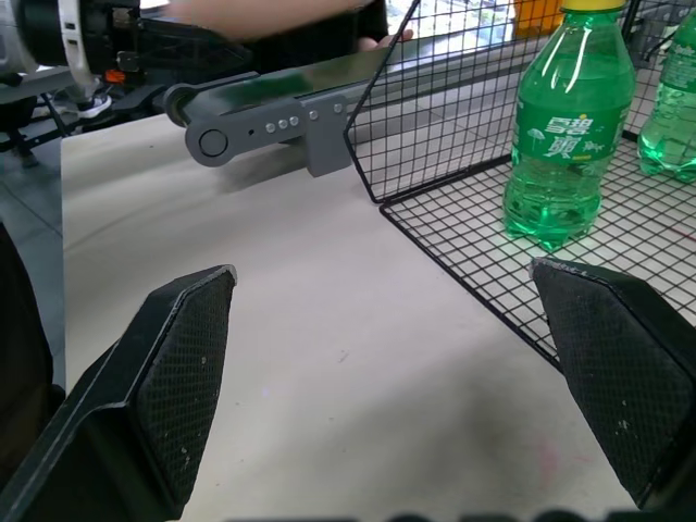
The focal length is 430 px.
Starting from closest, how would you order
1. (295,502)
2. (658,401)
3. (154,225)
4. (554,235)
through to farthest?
(658,401), (295,502), (554,235), (154,225)

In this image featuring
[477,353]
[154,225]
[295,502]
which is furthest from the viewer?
[154,225]

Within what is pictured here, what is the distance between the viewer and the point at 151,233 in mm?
349

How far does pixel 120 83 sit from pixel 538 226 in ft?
1.010

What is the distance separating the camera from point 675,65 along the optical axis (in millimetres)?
295

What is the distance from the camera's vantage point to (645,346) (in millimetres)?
65

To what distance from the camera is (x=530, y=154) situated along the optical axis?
0.258 meters

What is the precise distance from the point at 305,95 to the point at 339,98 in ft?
0.111

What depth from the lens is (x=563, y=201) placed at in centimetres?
26.3

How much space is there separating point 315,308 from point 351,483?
107mm

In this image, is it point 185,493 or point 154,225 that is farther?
point 154,225

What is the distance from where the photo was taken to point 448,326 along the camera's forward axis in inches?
9.55

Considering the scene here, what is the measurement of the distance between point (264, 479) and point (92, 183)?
14.88 inches

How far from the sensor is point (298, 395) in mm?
215

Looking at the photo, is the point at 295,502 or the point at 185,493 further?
the point at 295,502

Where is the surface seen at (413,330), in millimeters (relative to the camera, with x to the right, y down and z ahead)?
(41, 40, 243)

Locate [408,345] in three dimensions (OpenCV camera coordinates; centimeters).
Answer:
(3.6, 4.7, 23.5)

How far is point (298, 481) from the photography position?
0.595ft

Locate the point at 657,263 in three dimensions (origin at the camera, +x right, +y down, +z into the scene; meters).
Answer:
(0.199, 0.002, 0.268)

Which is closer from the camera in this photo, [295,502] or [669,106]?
[295,502]

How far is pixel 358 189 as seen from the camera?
0.369m

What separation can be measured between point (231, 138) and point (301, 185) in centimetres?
7.5

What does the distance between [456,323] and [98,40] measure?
29.4 centimetres
